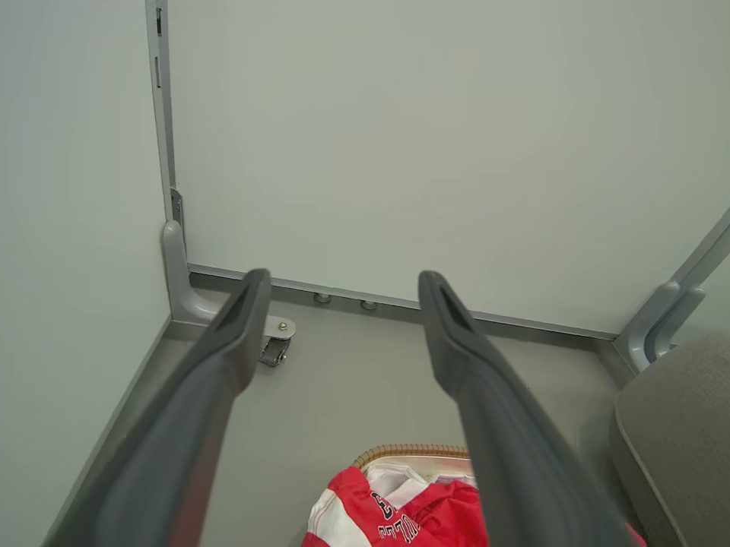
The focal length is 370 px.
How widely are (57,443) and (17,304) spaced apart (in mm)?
170

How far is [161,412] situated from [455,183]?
0.60 m

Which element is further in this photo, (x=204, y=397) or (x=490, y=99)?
(x=490, y=99)

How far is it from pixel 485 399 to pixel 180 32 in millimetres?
580

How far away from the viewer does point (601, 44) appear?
0.50m

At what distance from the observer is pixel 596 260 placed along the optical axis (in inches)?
28.39

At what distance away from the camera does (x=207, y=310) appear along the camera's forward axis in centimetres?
59.7

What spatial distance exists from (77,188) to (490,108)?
523 mm

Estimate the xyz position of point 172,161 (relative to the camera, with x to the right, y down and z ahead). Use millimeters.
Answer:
(-305, -180, 561)

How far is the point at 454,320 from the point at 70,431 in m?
0.44

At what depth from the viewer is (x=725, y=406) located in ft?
1.52

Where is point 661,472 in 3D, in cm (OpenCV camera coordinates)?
(39.6, 26.7, 51.5)

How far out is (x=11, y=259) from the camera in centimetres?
23.8

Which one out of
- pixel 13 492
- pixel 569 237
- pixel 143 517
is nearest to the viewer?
pixel 143 517

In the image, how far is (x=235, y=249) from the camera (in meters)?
0.67

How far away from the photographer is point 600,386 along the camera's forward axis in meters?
0.82

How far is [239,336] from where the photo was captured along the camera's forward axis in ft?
0.26

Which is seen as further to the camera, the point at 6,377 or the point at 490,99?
the point at 490,99

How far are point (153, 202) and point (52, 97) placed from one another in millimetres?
213

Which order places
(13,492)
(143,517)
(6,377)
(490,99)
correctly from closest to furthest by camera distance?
(143,517) → (6,377) → (13,492) → (490,99)

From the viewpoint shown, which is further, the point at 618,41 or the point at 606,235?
the point at 606,235

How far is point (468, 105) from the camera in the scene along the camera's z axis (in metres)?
0.54

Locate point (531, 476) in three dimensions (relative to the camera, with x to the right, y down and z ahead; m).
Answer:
(0.025, 0.031, 0.058)
